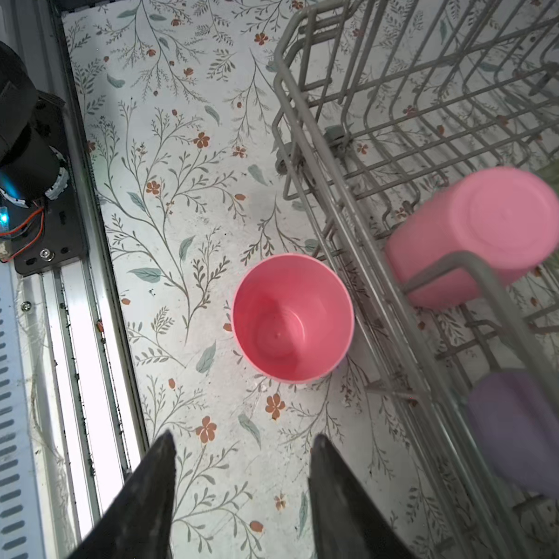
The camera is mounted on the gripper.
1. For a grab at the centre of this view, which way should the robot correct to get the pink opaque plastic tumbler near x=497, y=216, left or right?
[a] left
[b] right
b
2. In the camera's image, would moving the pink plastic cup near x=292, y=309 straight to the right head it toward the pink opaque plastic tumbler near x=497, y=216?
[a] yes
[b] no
a
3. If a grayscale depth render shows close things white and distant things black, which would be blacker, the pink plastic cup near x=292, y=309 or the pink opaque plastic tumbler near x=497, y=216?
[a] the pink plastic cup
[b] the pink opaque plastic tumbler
a
